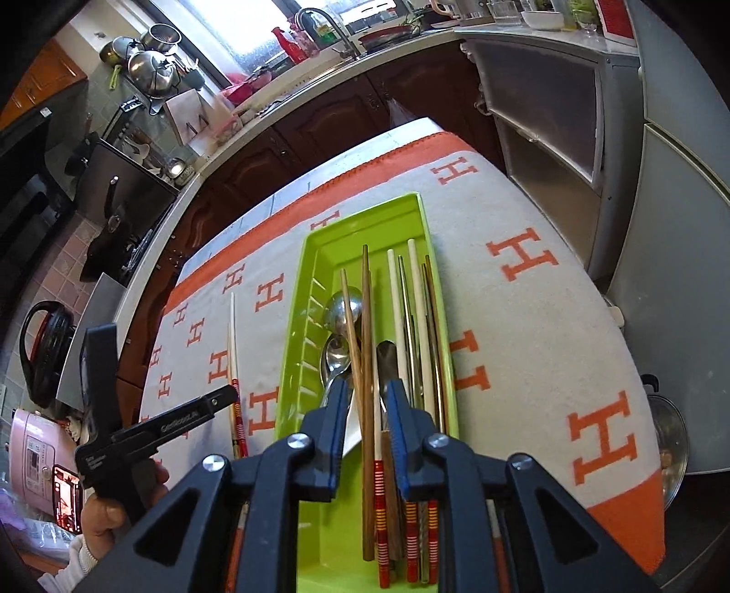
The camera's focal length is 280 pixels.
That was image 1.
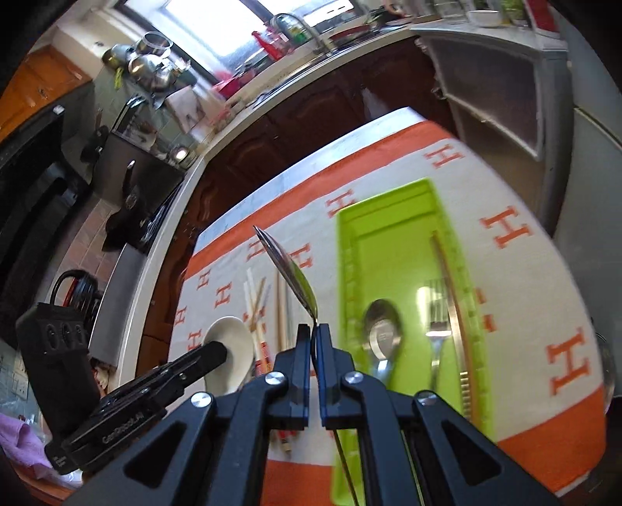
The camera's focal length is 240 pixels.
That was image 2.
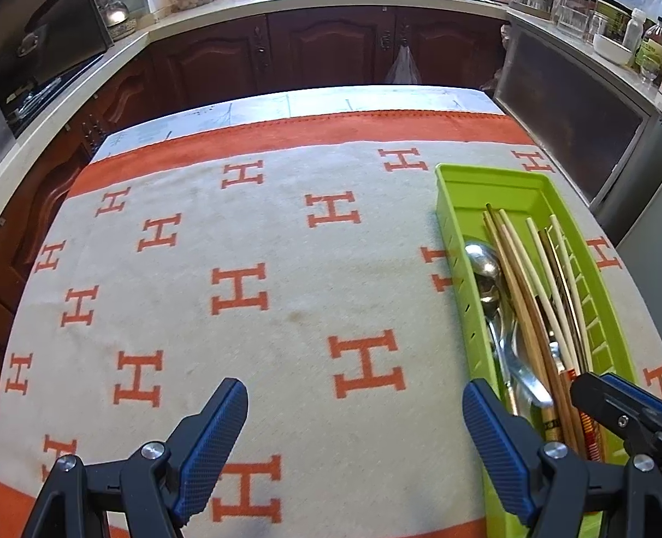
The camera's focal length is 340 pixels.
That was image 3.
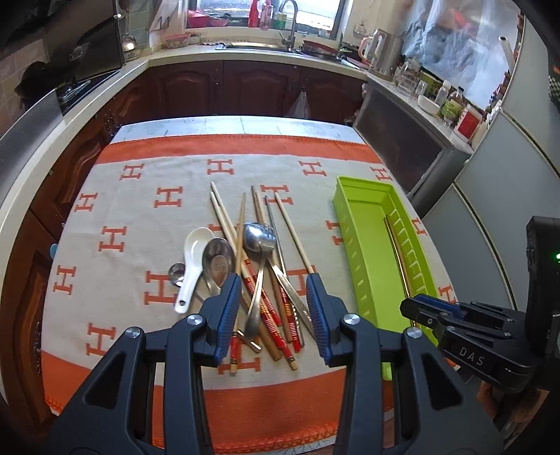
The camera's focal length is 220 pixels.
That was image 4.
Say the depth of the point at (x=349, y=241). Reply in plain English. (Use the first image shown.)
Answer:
The point at (x=349, y=241) sits 26.2 centimeters from the camera.
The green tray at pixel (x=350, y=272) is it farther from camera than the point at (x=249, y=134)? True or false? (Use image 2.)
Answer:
false
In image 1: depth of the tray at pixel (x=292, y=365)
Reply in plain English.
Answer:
Relative to the camera, the tray at pixel (x=292, y=365) sits at a depth of 19.7 centimeters.
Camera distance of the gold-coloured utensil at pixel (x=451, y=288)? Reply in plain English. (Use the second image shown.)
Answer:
The distance from the camera to the gold-coloured utensil at pixel (x=451, y=288) comes out to 19.6 centimeters.
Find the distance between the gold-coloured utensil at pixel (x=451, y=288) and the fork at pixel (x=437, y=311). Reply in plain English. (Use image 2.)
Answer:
The distance from the gold-coloured utensil at pixel (x=451, y=288) to the fork at pixel (x=437, y=311) is 2.6 centimeters.
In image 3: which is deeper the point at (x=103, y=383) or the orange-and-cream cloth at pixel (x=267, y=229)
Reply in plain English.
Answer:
Of the point at (x=103, y=383) and the orange-and-cream cloth at pixel (x=267, y=229), the more distant from the viewpoint is the orange-and-cream cloth at pixel (x=267, y=229).
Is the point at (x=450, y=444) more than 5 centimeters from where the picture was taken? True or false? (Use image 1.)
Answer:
true
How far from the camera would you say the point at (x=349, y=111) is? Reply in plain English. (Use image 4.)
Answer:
In camera coordinates, the point at (x=349, y=111) has a depth of 104.1 centimeters.
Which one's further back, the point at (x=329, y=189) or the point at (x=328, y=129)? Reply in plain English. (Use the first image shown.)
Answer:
Between the point at (x=329, y=189) and the point at (x=328, y=129), the more distant from the lens is the point at (x=328, y=129).
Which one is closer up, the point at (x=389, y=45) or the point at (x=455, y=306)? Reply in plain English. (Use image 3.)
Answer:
Checking the point at (x=389, y=45) against the point at (x=455, y=306), the one with less depth is the point at (x=455, y=306).
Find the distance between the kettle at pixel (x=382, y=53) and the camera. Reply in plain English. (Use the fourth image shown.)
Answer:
The estimated depth of the kettle at pixel (x=382, y=53) from the camera is 80.5 centimeters.
